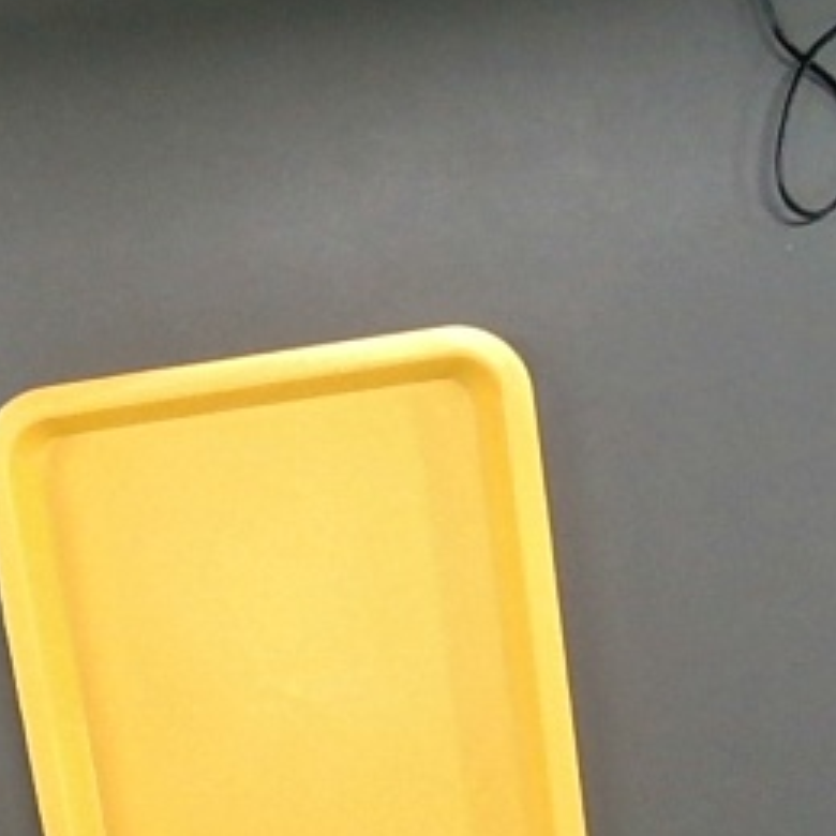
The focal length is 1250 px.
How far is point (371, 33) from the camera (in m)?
0.591
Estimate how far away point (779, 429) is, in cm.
61.5
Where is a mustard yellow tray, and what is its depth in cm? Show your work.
Position in the image: (278, 564)
Edges: (28, 726), (562, 648)
Apparent size = sqrt((562 - 28)^2 + (726 - 648)^2) = 540 px
True size: about 26.3 cm
Depth = focal length * true size / apparent size = 1250 * 26.3 / 540 = 60.9 cm
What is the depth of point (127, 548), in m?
0.622
